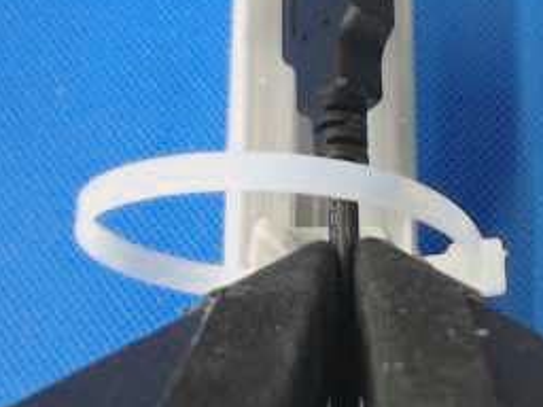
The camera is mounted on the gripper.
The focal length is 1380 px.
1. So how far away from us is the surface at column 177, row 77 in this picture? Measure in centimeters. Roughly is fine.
~25 centimeters
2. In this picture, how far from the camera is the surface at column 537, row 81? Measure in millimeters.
~249 millimeters
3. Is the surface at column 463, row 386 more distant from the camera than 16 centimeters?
Nope
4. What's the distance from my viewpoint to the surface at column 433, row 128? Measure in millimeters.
~245 millimeters
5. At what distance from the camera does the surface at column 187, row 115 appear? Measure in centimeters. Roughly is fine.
~25 centimeters
